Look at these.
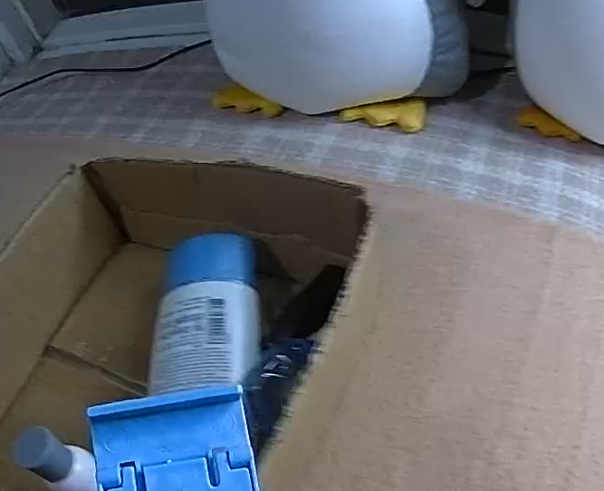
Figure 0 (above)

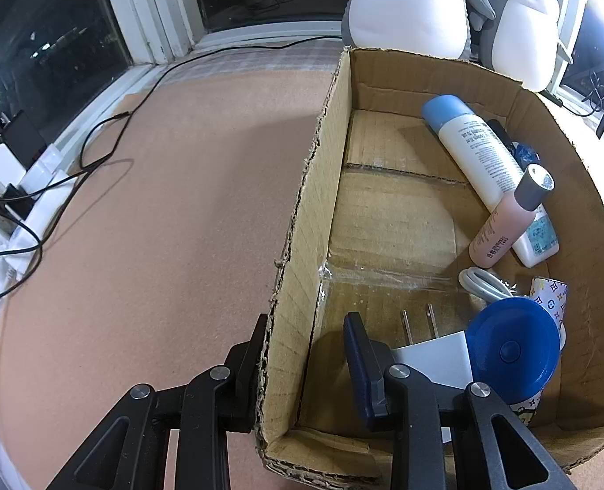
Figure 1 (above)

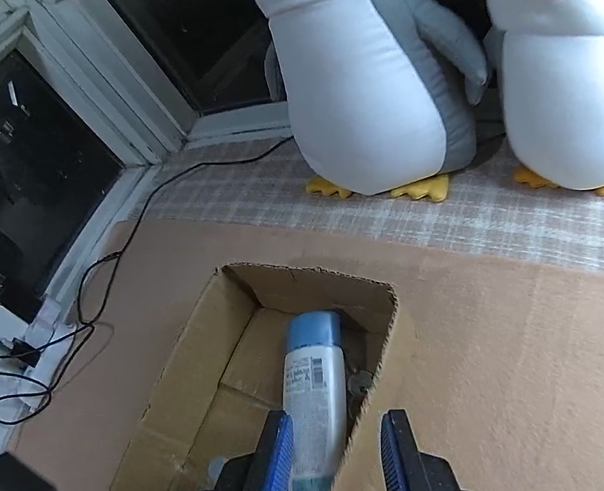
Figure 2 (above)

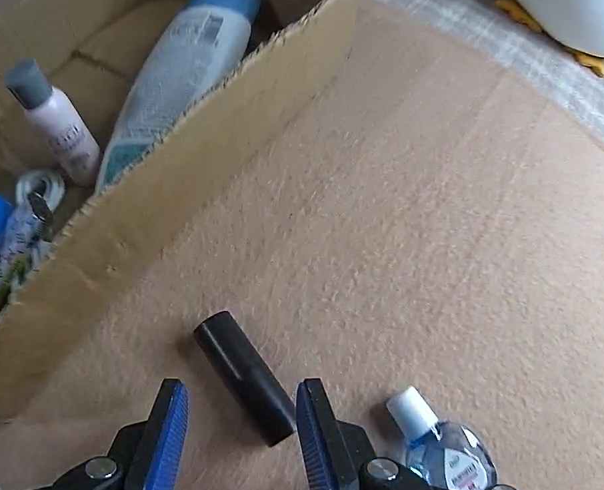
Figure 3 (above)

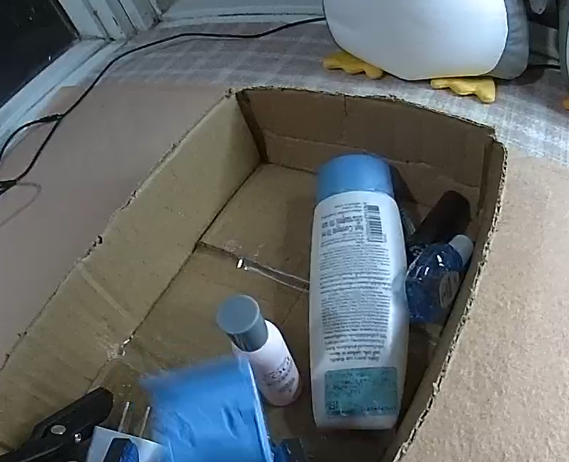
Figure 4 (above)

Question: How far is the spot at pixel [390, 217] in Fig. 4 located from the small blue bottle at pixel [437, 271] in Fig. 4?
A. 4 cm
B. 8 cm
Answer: A. 4 cm

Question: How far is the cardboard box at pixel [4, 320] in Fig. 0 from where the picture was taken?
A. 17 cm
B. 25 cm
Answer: B. 25 cm

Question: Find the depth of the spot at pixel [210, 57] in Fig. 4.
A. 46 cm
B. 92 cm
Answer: A. 46 cm

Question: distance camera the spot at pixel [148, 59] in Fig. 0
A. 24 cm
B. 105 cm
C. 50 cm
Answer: C. 50 cm

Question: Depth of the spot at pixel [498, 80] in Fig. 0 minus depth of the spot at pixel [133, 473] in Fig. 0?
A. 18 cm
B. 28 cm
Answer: B. 28 cm

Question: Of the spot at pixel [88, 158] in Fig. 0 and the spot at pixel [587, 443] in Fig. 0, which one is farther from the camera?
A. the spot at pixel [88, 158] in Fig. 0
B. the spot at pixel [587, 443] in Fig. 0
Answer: A. the spot at pixel [88, 158] in Fig. 0

